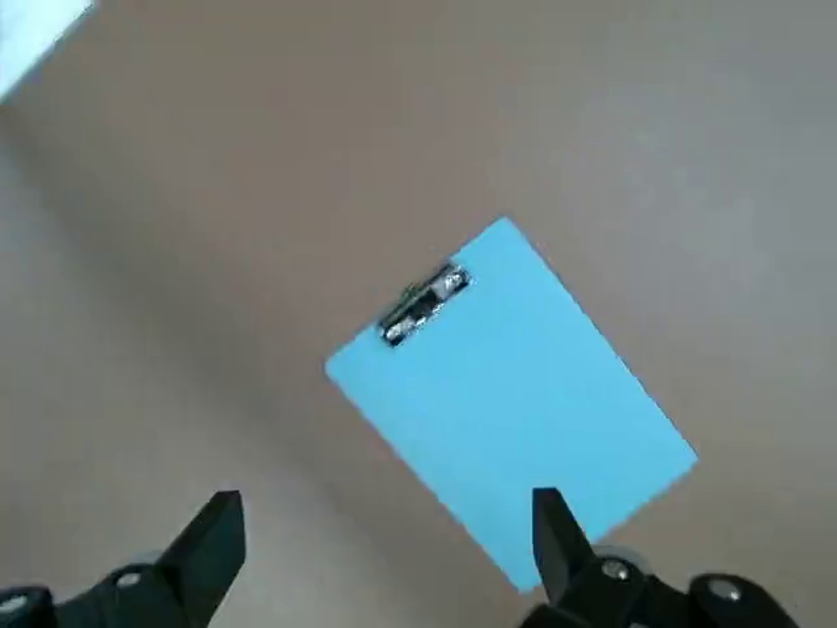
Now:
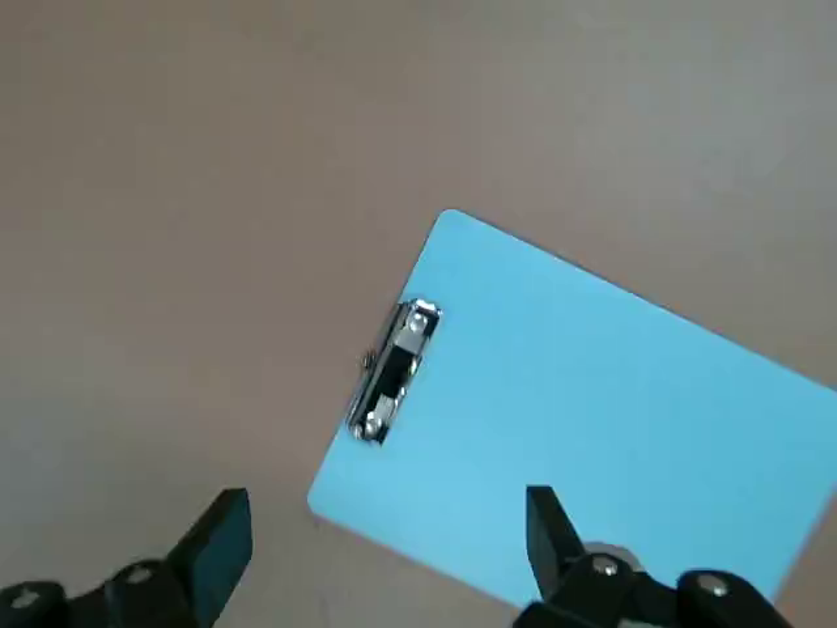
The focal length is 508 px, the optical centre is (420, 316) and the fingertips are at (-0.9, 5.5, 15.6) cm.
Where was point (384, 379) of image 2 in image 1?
[414, 306]
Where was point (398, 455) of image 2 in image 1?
[404, 362]
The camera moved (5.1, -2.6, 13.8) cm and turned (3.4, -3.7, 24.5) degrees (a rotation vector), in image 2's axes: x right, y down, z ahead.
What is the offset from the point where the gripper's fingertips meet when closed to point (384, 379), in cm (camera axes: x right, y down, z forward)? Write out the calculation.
Same point in image 1: (414, 306)
Lens distortion: small
With the camera's turn undone = (414, 306) rotated by (-3.4, 3.7, -24.5) degrees = (449, 332)
Shift in x = 449 - 384 = 65 px
Pixels from centre = 449 - 420 = 29 px
Depth = (focal length * move right - pixels from centre * move ahead) / shift = (508 * 5.1 - 29 * 13.8) / 65 = (2590.8 - 400.2) / 65 = 2190.6 / 65 = 33.7 cm
Right of the camera = (x - centre x) * depth / focal length = (384 - 420) * 33.7 / 508 = -2.4 cm
Down from the camera = (y - centre y) * depth / focal length = (379 - 316) * 33.7 / 508 = 4.2 cm
Offset = (right, down, depth) - fingertips = (-2.4, 4.2, 33.7) - (-0.9, 5.5, 15.6) = (-1.5, -1.3, 18.1) cm
Between the fingers? no
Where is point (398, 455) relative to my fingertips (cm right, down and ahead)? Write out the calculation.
Same point in image 1: (404, 362)
Lens distortion: small
With the camera's turn undone = (404, 362) rotated by (-3.4, 3.7, -24.5) degrees = (463, 387)
Shift in y = 387 - 455 = -68 px
Pixels from centre = 387 - 316 = 71 px
Depth = (focal length * move down - pixels from centre * move ahead) / shift = (508 * (-2.6) - 71 * 13.8) / (-68) = (-1320.8 - 979.8) / (-68) = -2300.6 / (-68) = 33.8 cm
Right of the camera = (x - centre x) * depth / focal length = (398 - 420) * 33.8 / 508 = -1.5 cm
Down from the camera = (y - centre y) * depth / focal length = (455 - 316) * 33.8 / 508 = 9.2 cm
Offset = (right, down, depth) - fingertips = (-1.5, 9.2, 33.8) - (-0.9, 5.5, 15.6) = (-0.6, 3.7, 18.2) cm
Between the fingers? no
